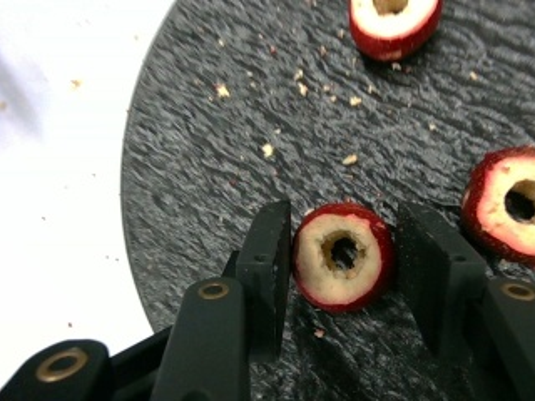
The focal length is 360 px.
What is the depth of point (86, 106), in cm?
17.4
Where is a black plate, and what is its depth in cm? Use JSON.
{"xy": [433, 117], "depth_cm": 11.7}
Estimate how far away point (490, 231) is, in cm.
9.1
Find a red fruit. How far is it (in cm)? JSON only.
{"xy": [341, 228], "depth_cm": 8.7}
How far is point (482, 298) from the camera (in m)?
0.067
